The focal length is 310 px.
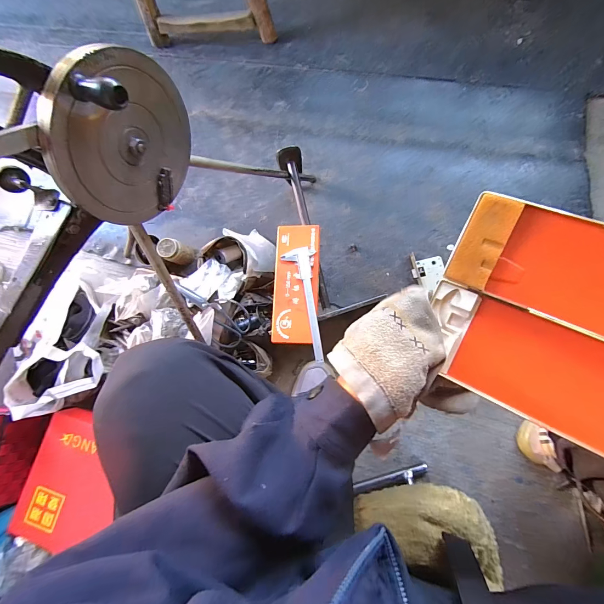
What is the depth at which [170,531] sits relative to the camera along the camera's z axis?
0.256 meters

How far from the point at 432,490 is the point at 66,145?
1.890ft

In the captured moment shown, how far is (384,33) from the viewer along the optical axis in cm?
80.5

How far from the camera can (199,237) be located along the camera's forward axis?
0.776 meters

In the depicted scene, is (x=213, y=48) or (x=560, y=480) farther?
(x=213, y=48)

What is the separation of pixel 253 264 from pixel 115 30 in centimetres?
82.8

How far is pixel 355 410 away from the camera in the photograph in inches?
10.86

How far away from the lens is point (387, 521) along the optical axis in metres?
0.410

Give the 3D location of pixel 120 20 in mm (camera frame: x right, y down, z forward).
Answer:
(-511, -796, 866)

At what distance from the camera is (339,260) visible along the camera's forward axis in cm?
74.2

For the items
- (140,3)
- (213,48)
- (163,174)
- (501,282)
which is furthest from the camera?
(213,48)

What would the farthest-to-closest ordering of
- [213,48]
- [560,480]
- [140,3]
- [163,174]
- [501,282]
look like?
[213,48]
[140,3]
[560,480]
[163,174]
[501,282]

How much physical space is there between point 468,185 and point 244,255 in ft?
1.810

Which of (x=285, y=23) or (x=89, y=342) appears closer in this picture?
(x=89, y=342)

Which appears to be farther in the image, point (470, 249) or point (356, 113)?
point (356, 113)

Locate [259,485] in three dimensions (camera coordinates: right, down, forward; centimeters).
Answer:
(-3.3, 14.2, 25.0)

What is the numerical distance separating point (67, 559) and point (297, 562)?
0.589 feet

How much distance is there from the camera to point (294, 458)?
0.269 m

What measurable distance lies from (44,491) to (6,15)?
1.333 meters

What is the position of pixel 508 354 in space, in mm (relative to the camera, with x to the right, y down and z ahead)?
(203, 51, 308)

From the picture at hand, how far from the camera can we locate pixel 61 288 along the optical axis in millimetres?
735

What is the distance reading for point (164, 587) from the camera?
217mm

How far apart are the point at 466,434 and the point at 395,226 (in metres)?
0.474
